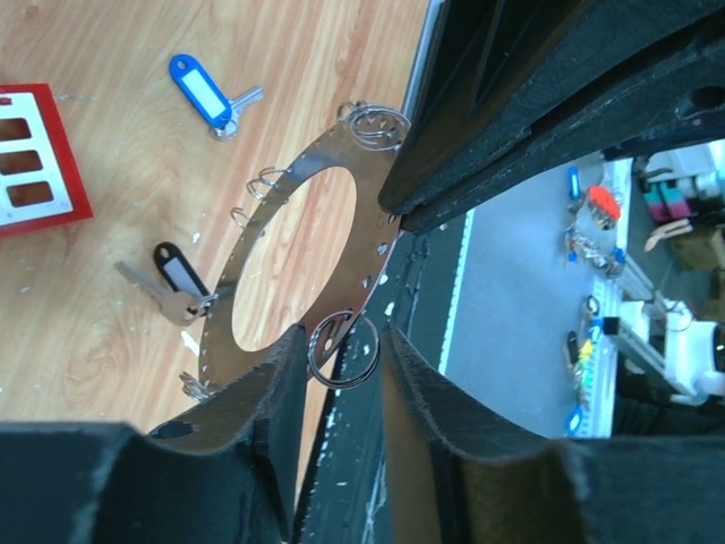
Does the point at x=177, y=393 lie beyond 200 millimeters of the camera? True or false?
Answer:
True
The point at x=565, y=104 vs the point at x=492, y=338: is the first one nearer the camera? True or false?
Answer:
True
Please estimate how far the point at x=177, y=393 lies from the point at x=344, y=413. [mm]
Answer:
140
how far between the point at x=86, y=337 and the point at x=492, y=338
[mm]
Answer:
406
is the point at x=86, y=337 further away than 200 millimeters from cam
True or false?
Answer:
True
